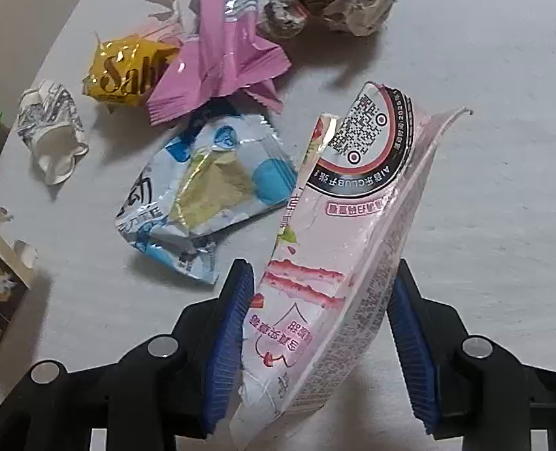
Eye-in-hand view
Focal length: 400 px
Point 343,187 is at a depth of 0.09 metres.
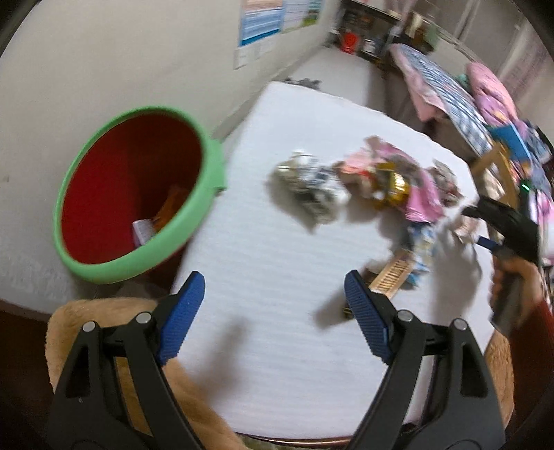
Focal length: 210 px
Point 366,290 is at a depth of 0.09 metres.
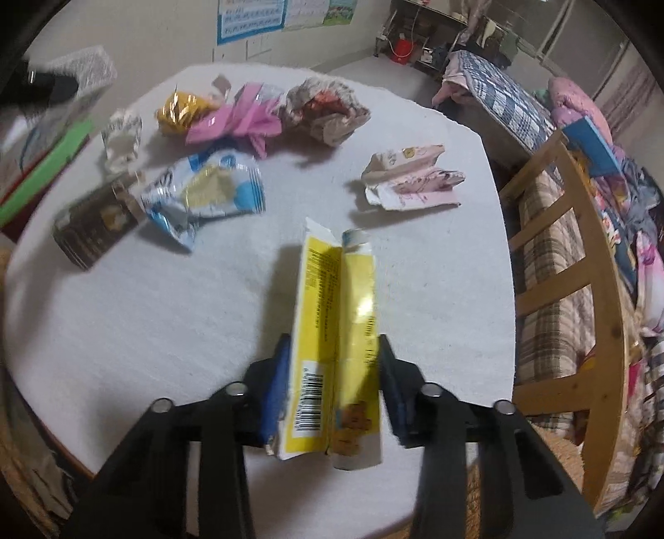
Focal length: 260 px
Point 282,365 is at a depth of 0.09 metres.
